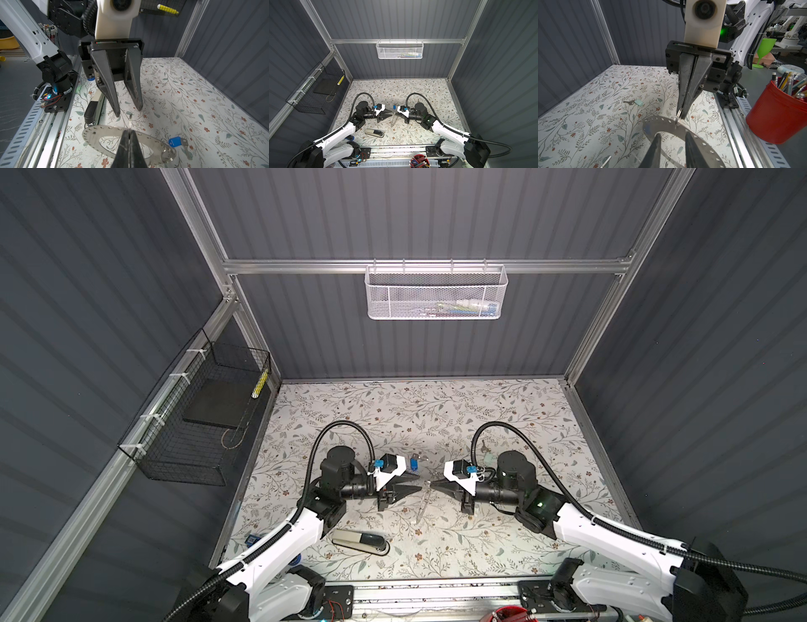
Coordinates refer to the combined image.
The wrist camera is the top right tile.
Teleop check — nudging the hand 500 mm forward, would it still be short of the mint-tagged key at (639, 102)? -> no
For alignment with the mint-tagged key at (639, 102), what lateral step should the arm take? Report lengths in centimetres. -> 14.5 cm to the left
